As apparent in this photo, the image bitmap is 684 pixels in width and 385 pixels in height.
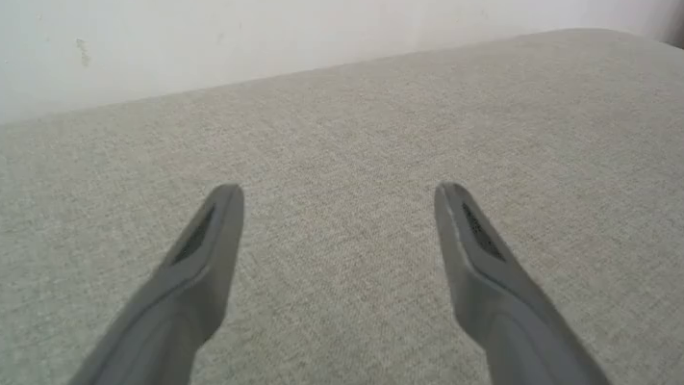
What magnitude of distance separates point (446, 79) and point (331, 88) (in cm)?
8.4

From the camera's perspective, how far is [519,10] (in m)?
0.608

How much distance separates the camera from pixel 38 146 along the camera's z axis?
0.232 meters

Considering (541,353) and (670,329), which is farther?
(670,329)

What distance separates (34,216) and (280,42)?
1.009 ft

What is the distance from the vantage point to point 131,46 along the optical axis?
1.229 ft

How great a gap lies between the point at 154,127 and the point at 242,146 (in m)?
0.054

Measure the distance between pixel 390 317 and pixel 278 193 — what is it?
76 millimetres

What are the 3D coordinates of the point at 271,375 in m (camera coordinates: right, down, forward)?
(-0.019, 0.050, 0.133)

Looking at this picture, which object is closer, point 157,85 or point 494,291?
point 494,291

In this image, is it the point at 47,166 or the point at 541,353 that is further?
the point at 47,166

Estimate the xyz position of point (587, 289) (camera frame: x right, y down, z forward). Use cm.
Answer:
(8.7, 3.4, 16.7)

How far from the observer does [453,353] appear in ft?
0.466

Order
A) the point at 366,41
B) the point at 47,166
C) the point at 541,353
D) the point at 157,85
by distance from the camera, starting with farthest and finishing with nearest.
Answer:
the point at 366,41 → the point at 157,85 → the point at 47,166 → the point at 541,353

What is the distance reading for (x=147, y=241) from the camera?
6.84 inches

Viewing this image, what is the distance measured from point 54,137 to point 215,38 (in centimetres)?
20.1

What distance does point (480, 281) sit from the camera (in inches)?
3.07

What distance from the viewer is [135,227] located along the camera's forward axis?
0.180 m

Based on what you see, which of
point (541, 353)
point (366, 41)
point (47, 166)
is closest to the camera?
point (541, 353)

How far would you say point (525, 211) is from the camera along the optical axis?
201 mm

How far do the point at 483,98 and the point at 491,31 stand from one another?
346 millimetres

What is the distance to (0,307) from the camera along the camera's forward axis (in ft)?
0.478

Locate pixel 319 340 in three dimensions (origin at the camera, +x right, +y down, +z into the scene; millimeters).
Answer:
(-7, 44, 143)
